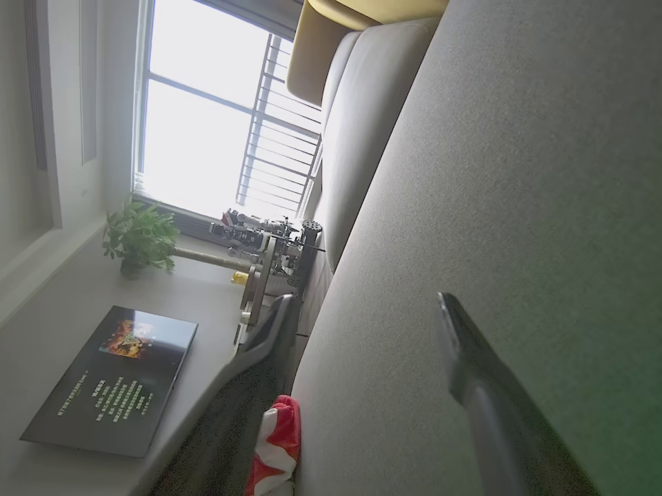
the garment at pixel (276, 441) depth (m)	0.45
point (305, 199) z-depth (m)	4.07
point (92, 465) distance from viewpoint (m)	2.20
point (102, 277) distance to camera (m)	3.38
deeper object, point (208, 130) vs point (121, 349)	point (208, 130)
